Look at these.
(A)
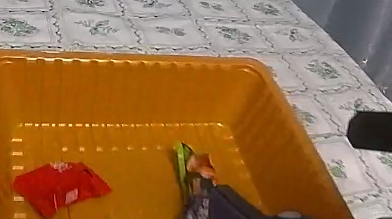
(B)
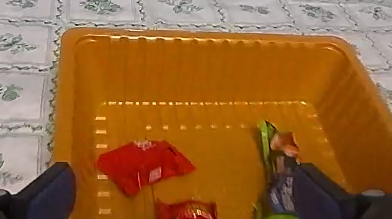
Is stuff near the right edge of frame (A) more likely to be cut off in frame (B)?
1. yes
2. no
1.
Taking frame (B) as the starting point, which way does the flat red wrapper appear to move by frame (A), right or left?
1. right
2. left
2.
